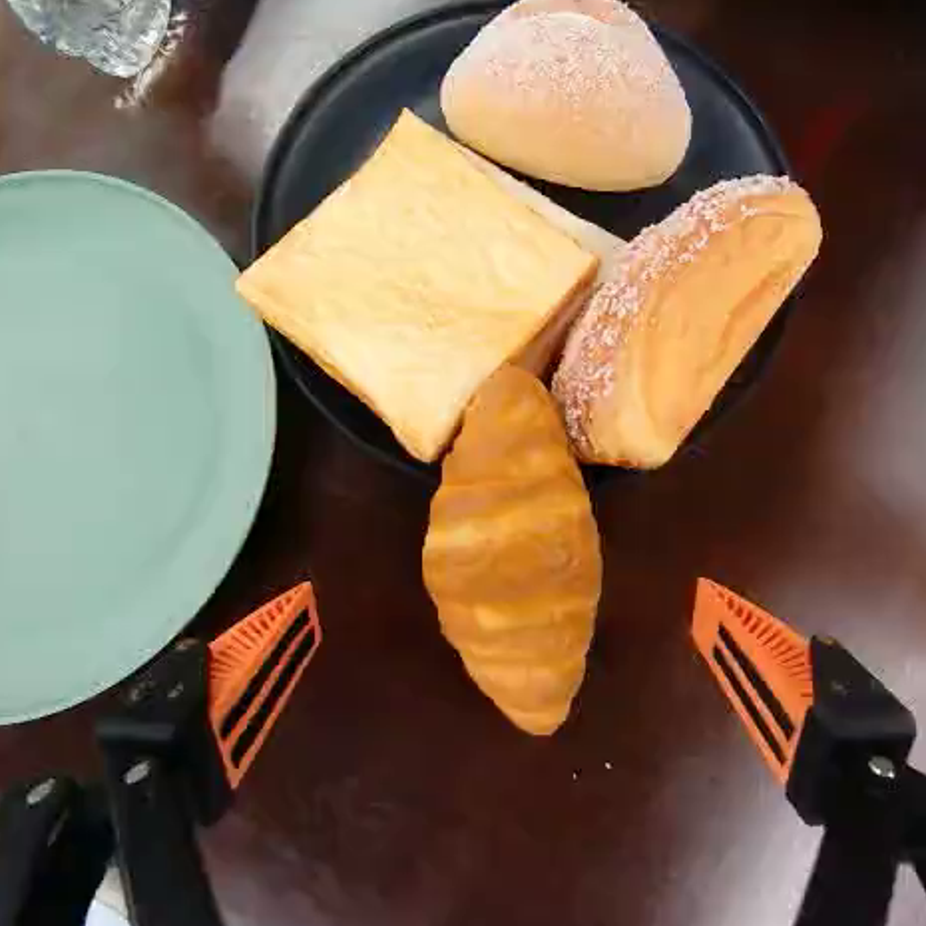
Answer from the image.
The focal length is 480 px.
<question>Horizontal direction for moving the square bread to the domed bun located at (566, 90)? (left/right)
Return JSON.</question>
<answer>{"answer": "right"}</answer>
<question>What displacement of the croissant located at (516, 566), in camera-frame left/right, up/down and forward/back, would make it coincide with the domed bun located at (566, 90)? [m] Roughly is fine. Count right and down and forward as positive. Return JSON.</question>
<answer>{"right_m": 0.02, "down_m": -0.19, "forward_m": 0.03}</answer>
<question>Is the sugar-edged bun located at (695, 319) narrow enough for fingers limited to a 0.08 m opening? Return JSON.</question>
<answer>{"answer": true}</answer>
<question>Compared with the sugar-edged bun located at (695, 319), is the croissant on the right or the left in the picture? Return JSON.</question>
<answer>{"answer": "left"}</answer>
